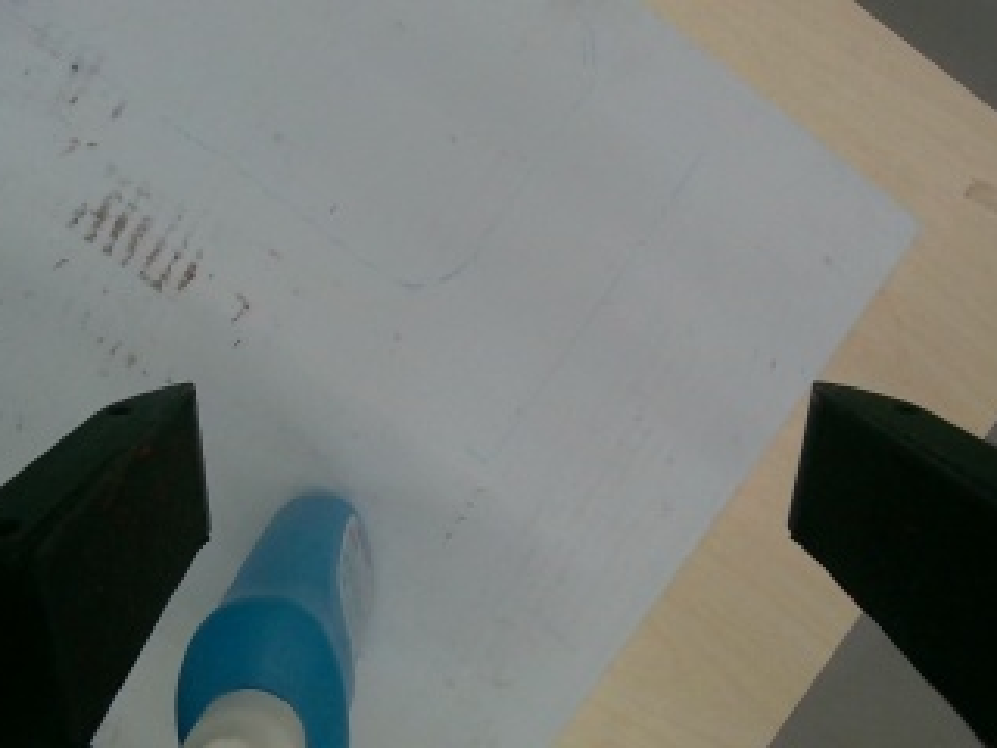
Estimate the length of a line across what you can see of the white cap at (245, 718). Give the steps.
Actual span ≈ 2.5 cm
Edges: (200, 718), (297, 718)
Span in pixels = 297 - 200 = 97 px
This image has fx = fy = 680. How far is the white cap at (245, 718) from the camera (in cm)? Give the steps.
Distance = focal length × actual span / span in pixels = 680 × 2.5 / 97 = 17.5 cm
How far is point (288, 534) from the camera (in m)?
0.295
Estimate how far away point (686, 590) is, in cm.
39.6
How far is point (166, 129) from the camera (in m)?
0.358
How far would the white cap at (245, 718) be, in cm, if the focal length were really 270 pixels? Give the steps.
Distance = focal length × actual span / span in pixels = 270 × 2.5 / 97 = 7.0 cm
